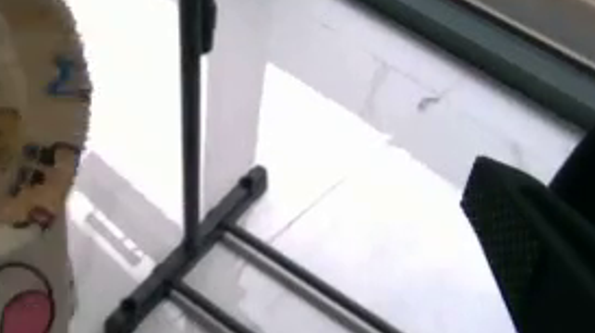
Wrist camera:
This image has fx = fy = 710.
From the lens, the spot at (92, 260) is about 3.7 feet away.
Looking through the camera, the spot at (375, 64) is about 5.0 feet away.
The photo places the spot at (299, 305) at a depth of 3.8 feet.
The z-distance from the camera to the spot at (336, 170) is 4.4 feet.
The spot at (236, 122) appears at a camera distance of 4.5 feet.
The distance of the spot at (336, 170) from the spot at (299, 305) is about 0.9 feet.
